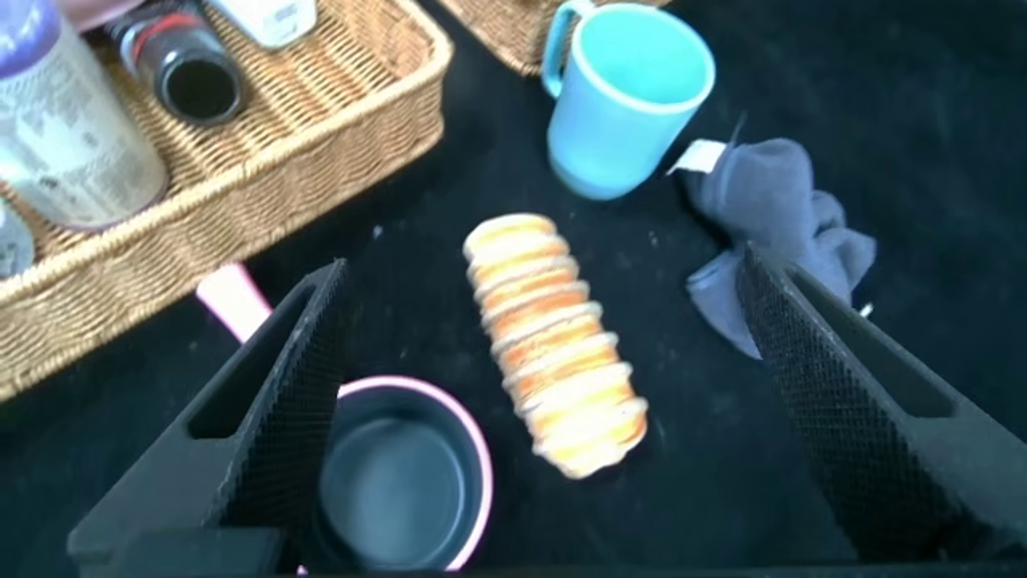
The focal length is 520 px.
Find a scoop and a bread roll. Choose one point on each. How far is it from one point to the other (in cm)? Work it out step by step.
Scoop: pixel (395, 490), depth ≈ 25.2 cm
Bread roll: pixel (554, 345), depth ≈ 26.2 cm
Gap in the image plane ≈ 10.5 cm
Depth gap = 26.2 − 25.2 = 1.0 cm
Distance = √(gap in the image plane² + depth gap²) = √(10.5² + 1.0²) = 10.5 cm
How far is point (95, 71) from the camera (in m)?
0.23
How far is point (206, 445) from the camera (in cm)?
7.4
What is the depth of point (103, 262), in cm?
22.4
